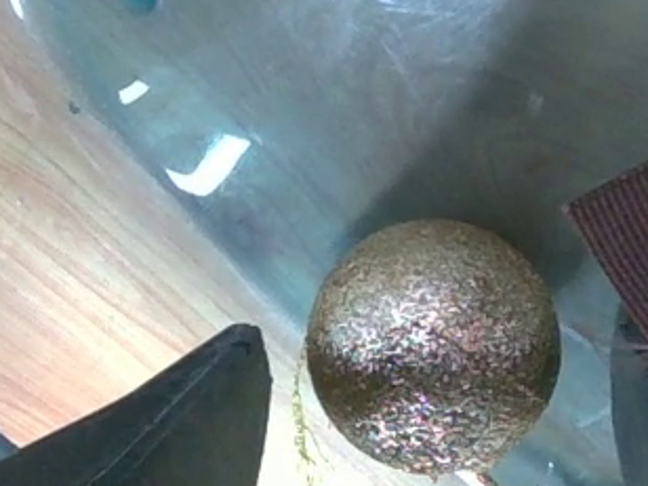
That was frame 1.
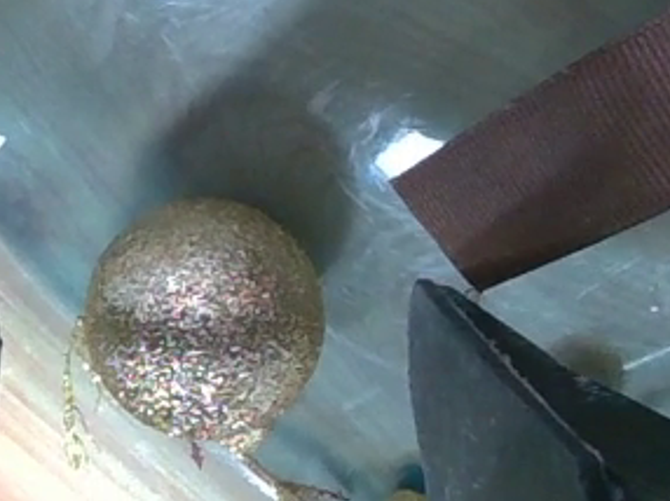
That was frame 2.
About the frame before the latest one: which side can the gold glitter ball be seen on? right
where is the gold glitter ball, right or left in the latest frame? left
